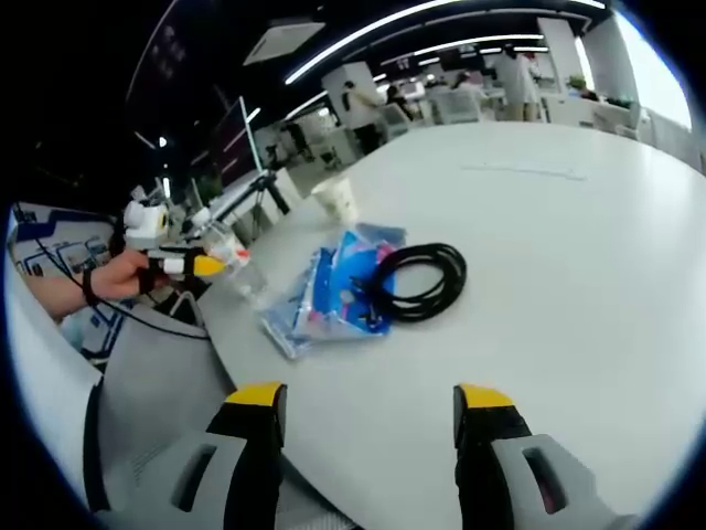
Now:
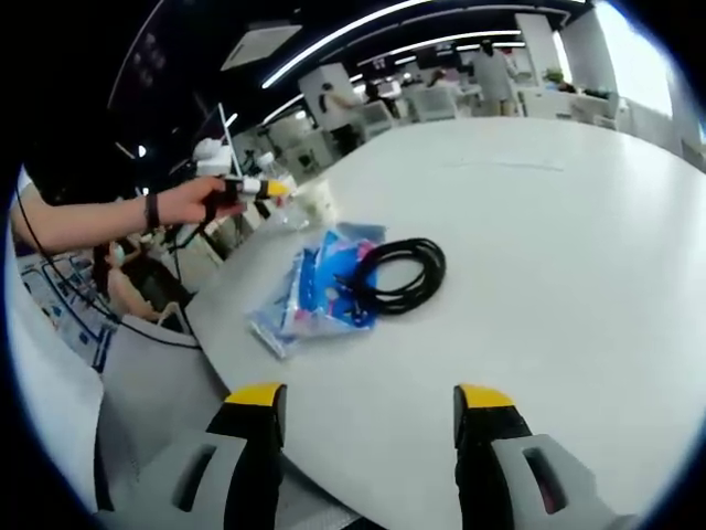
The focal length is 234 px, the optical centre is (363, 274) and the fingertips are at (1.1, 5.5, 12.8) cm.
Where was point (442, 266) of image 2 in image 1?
[463, 274]
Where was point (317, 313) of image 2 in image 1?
[330, 316]
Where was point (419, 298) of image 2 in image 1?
[438, 307]
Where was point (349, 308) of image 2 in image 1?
[364, 313]
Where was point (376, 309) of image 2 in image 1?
[392, 316]
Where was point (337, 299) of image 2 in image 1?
[352, 303]
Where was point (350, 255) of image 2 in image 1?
[368, 257]
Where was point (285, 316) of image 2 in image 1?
[297, 316]
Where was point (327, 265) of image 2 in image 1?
[343, 266]
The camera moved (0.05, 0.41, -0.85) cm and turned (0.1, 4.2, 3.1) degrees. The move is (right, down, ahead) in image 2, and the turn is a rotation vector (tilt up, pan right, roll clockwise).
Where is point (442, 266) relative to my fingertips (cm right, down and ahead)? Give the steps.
Match in image 1: (463, 274)
Lens distortion: small
Without the rotation = (463, 274) rotated by (-0.1, -4.2, -3.1) degrees = (443, 270)
Parallax in y = 270 - 266 = 4 px, too small to triangulate
Estimated depth ≈ 24.2 cm
Right of the camera ≈ 8.5 cm
Down from the camera ≈ -0.9 cm
Offset = (right, down, depth) - fingertips = (8.5, -0.9, 24.2) - (1.1, 5.5, 12.8) = (7.4, -6.4, 11.4) cm
Is that point where the fingertips would close? no
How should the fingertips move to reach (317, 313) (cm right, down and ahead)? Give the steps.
Match in image 1: (330, 316)
Lens distortion: small
Without the rotation = (330, 316) rotated by (-0.1, -4.2, -3.1) degrees = (315, 319)
Parallax in y = 319 - 313 = 6 px, too small to triangulate
Estimated depth ≈ 21.6 cm
Right of the camera = (x - centre x) * depth / focal length = (317 - 363) * 21.6 / 234 = -4.2 cm
Down from the camera = (y - centre y) * depth / focal length = (313 - 274) * 21.6 / 234 = 3.6 cm
Offset = (right, down, depth) - fingertips = (-4.2, 3.6, 21.6) - (1.1, 5.5, 12.8) = (-5.3, -1.9, 8.8) cm
Is that point where the fingertips would close? no
